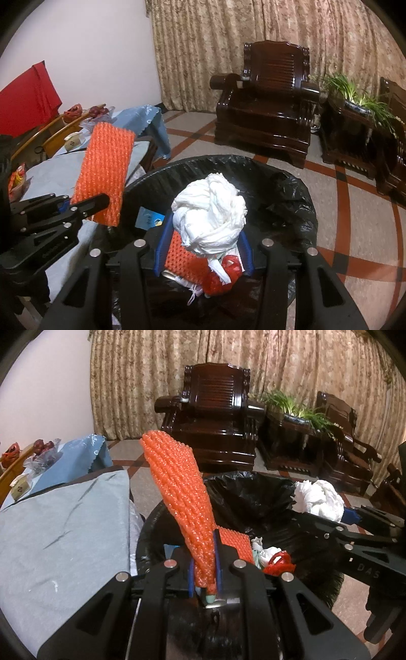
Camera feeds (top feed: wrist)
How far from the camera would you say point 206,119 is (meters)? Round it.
1.94 m
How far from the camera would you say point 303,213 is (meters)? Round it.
0.18 m
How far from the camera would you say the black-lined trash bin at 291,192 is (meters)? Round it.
0.21 m
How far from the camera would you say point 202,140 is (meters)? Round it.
1.50 m
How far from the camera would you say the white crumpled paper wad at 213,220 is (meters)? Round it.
0.10 m
